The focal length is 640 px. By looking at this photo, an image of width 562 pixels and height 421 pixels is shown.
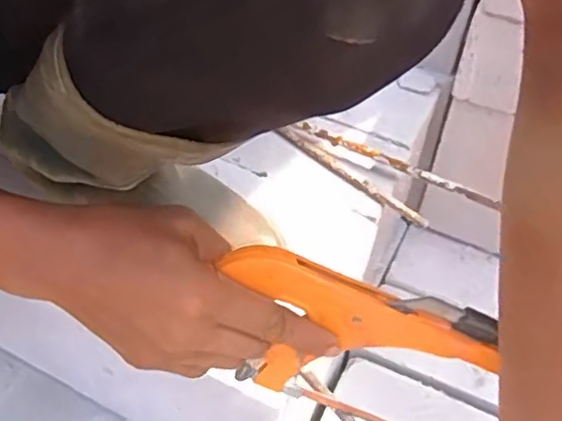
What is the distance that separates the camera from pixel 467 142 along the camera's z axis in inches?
26.10

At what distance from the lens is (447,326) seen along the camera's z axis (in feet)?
1.163

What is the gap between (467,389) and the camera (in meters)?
0.666

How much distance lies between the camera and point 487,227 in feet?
2.531

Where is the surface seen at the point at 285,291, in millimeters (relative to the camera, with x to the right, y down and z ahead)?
(1, 44, 343)

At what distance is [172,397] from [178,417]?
0.090 ft

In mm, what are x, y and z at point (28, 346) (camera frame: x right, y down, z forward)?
(-258, 139, 627)

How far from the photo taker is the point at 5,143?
0.440m

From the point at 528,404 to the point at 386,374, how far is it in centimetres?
38.1

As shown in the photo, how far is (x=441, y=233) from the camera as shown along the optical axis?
31.13 inches

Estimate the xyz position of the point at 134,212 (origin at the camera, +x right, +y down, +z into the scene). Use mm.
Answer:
(-79, 1, 334)

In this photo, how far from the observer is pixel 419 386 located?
66.9 cm

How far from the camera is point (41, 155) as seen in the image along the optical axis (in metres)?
0.421

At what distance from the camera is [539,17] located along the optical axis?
0.815 ft

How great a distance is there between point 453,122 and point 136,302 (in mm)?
449

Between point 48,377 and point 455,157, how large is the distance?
486 mm
